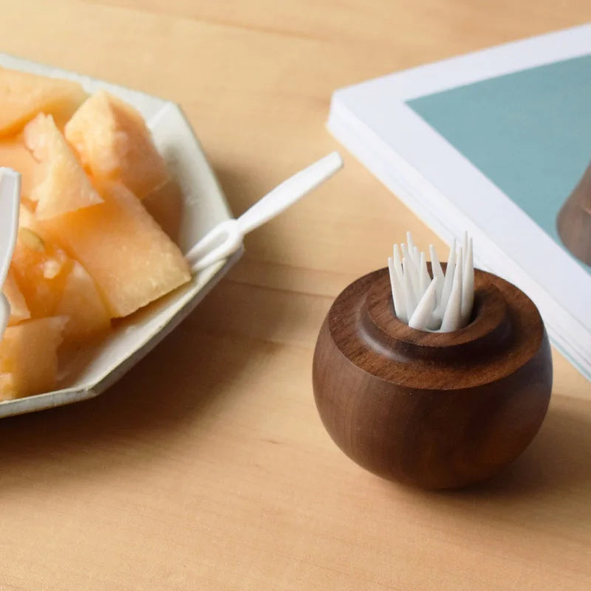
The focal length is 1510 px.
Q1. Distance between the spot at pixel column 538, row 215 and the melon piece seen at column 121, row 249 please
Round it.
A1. ~16 centimeters

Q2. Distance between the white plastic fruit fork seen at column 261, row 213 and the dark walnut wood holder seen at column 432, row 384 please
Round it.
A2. ~12 centimeters

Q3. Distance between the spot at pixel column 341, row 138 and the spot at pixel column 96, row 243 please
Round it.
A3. ~17 centimeters

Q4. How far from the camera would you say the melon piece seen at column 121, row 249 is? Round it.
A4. ~51 centimeters

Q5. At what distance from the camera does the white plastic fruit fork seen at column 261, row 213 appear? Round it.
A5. ~52 centimeters

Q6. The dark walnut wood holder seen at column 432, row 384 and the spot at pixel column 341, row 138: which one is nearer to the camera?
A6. The dark walnut wood holder seen at column 432, row 384

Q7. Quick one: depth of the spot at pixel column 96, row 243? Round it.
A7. ~51 centimeters

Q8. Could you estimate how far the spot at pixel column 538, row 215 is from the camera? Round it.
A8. ~57 centimeters

